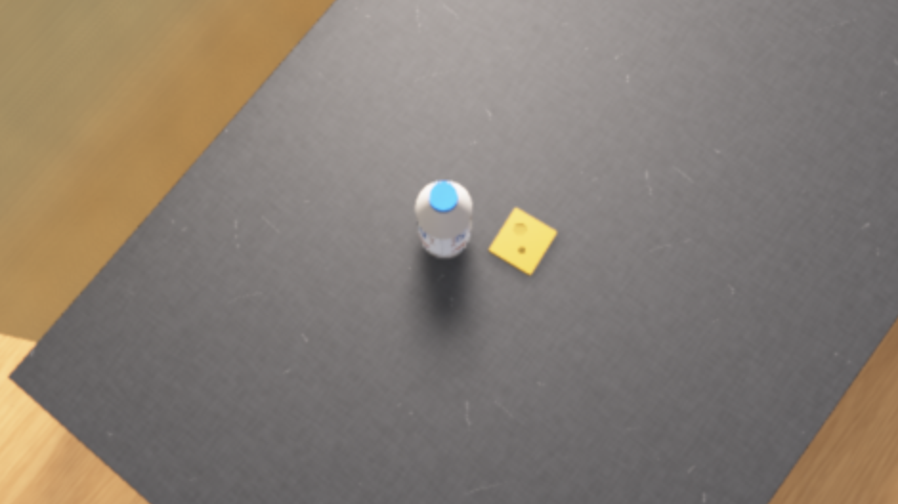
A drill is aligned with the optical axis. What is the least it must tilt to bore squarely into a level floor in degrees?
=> 12 deg
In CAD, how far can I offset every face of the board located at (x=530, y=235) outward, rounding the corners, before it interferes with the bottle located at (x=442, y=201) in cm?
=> 3 cm
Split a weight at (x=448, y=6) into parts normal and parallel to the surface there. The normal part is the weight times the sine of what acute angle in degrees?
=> 90 deg
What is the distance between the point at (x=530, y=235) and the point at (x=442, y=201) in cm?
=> 19 cm
